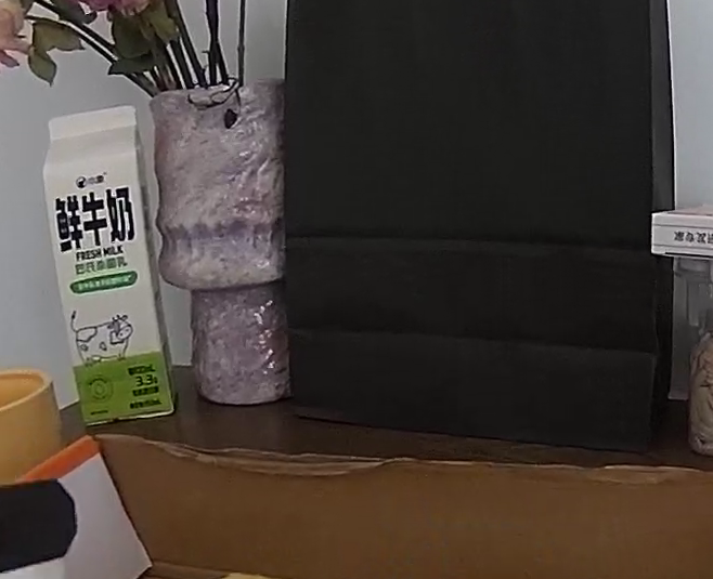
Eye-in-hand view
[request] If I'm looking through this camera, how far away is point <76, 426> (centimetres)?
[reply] The camera is 59.3 centimetres from point <76, 426>.
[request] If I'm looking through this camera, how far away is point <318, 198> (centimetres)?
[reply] The camera is 54.8 centimetres from point <318, 198>.
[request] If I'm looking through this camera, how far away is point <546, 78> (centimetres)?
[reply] The camera is 46.0 centimetres from point <546, 78>.
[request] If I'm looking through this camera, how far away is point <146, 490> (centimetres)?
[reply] The camera is 35.4 centimetres from point <146, 490>.
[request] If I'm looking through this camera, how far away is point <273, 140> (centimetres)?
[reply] The camera is 57.0 centimetres from point <273, 140>.
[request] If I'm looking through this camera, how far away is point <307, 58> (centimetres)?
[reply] The camera is 53.5 centimetres from point <307, 58>.
